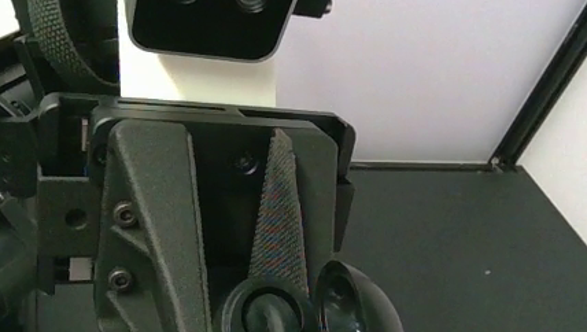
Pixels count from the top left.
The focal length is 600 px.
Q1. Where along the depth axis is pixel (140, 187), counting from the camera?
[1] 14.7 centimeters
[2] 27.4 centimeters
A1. [1] 14.7 centimeters

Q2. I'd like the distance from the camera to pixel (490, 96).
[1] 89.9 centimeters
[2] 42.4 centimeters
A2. [1] 89.9 centimeters

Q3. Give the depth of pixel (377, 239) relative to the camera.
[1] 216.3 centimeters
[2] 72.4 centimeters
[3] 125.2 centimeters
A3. [2] 72.4 centimeters

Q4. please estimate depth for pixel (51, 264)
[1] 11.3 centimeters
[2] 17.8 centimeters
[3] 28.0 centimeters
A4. [2] 17.8 centimeters

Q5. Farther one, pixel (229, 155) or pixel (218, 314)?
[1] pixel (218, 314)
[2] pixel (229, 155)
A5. [2] pixel (229, 155)

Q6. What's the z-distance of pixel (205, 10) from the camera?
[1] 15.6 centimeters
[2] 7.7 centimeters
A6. [1] 15.6 centimeters

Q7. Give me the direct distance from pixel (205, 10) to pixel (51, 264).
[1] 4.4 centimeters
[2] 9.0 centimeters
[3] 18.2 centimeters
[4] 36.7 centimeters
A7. [2] 9.0 centimeters

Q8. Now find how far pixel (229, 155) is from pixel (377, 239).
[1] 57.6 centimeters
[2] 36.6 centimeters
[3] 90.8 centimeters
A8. [1] 57.6 centimeters

